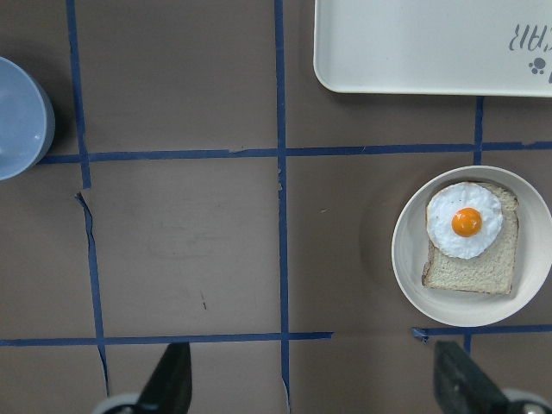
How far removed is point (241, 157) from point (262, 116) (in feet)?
0.18

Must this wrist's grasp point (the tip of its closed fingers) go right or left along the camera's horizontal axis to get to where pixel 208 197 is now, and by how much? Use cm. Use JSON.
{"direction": "left", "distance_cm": 10.1}

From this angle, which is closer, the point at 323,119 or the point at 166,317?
the point at 323,119

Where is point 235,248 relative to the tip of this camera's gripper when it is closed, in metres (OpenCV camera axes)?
(-0.068, -0.004, 0.348)

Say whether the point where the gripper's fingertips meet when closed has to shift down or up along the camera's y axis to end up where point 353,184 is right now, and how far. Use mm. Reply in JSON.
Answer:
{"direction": "up", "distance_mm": 86}

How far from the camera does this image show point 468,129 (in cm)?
48.9

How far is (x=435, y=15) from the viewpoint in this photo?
0.47m

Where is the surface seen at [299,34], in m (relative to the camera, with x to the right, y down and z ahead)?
(0.023, -0.203, 0.470)

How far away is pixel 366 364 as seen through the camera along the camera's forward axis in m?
0.53

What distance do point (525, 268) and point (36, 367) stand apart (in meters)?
0.65

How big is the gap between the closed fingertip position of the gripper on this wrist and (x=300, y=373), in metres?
0.41

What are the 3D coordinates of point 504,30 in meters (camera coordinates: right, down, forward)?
(0.267, -0.209, 0.471)

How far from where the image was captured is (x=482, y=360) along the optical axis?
534 mm

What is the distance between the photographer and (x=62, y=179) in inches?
19.43

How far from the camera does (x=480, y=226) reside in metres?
0.48

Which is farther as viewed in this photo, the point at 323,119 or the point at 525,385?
the point at 525,385

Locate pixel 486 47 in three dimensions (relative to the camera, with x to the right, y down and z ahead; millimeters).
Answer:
(246, -190, 474)

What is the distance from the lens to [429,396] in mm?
541

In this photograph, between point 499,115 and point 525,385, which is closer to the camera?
point 499,115

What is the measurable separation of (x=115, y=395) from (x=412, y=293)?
41.8 cm

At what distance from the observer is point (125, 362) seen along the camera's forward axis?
530 mm

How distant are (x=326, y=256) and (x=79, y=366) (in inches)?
14.16

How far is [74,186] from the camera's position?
0.49 m

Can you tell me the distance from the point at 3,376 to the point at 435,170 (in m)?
0.63

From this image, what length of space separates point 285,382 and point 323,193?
260mm
